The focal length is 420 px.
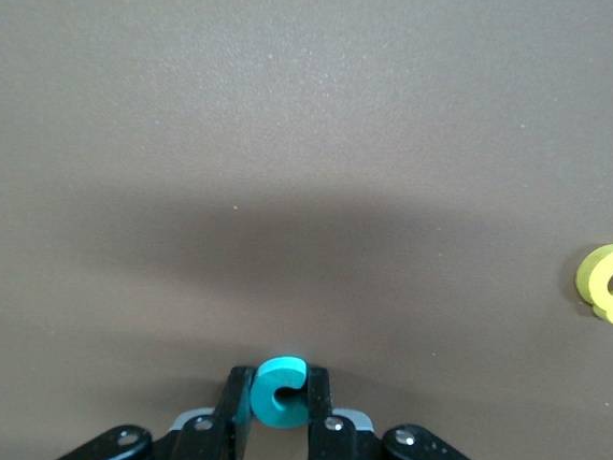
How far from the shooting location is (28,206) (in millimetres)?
142

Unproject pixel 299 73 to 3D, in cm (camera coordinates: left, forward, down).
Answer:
(0.2, 13.7, -5.1)

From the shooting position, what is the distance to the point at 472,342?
0.154 metres

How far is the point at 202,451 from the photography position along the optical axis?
102 mm

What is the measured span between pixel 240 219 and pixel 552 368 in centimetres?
13.0

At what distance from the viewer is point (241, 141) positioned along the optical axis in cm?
14.0

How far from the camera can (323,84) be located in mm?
138

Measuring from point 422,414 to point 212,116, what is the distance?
0.439ft

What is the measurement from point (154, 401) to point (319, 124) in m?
0.119

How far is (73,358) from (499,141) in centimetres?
17.1

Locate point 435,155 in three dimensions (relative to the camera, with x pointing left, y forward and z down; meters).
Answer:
(-0.044, 0.142, -0.025)

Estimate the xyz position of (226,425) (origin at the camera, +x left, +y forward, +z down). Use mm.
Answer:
(24, 123, 58)

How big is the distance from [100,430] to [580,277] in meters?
0.187

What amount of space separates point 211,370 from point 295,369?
0.032 m

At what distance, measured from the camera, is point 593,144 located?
0.470 feet

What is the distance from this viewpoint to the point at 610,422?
0.161 meters

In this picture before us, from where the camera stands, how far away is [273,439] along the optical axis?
0.521 ft

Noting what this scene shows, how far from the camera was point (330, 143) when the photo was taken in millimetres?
141
